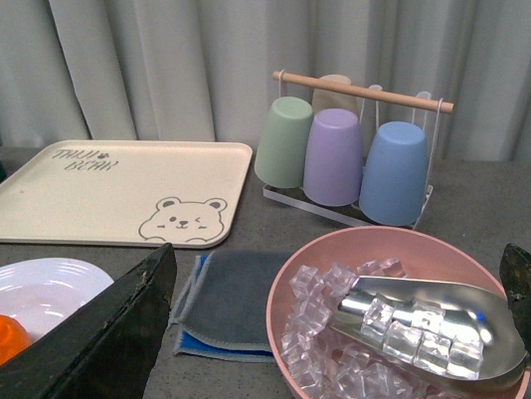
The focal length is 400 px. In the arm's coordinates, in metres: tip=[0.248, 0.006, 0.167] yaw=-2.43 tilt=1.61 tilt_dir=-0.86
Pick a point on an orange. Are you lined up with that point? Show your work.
Orange: pixel (4, 338)
Spot straight below the gripper: below the image
Error right in the image ≈ -0.272 m
Error up in the image ≈ 0.154 m
Image right, in the arm's axes = (cos(yaw), sin(yaw)) = (cos(-2.43), sin(-2.43)) = (-0.757, -0.653)
Image up, in the arm's axes = (-sin(yaw), cos(yaw)) = (0.653, -0.757)
Move = error right · image right + error up · image up = -0.272 · (-0.757, -0.653) + 0.154 · (0.653, -0.757) = (0.306, 0.061) m
Goal = tip + move = (0.248, 0.006) + (0.306, 0.061) = (0.554, 0.067) m
Distance to move = √(0.306² + 0.061²) = 0.312 m
Lined up (within 0.02 m)? 0.312 ≥ 0.02, so no
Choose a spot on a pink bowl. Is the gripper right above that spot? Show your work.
Pink bowl: pixel (429, 259)
Spot straight below the gripper: below the image
Error right in the image ≈ 0.112 m
Error up in the image ≈ 0.219 m
Image right, in the arm's axes = (cos(yaw), sin(yaw)) = (cos(-2.43), sin(-2.43)) = (-0.757, -0.653)
Image up, in the arm's axes = (-sin(yaw), cos(yaw)) = (0.653, -0.757)
Move = error right · image right + error up · image up = 0.112 · (-0.757, -0.653) + 0.219 · (0.653, -0.757) = (0.058, -0.239) m
Goal = tip + move = (0.248, 0.006) + (0.058, -0.239) = (0.306, -0.233) m
Distance to move = √(0.058² + (-0.239)²) = 0.246 m
Lined up (within 0.02 m)? 0.246 ≥ 0.02, so no
